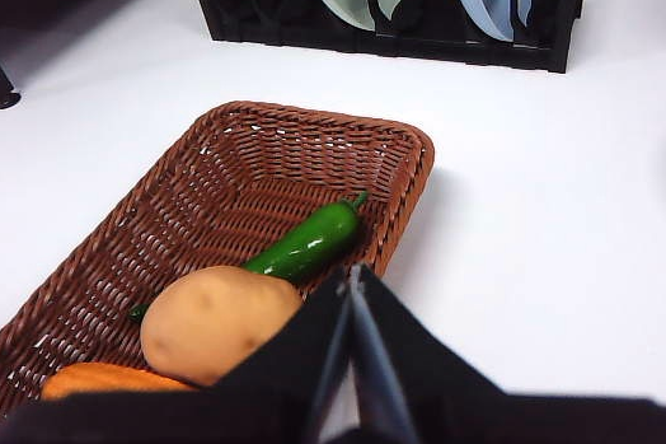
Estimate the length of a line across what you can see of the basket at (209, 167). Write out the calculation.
Physical span ≈ 28.9 cm
Edges: (0, 331), (423, 132)
Span in the image = sqrt((423 - 0)^2 + (331 - 132)^2) = 467 px
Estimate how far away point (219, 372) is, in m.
0.298
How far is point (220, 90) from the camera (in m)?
0.615
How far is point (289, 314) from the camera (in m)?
0.309
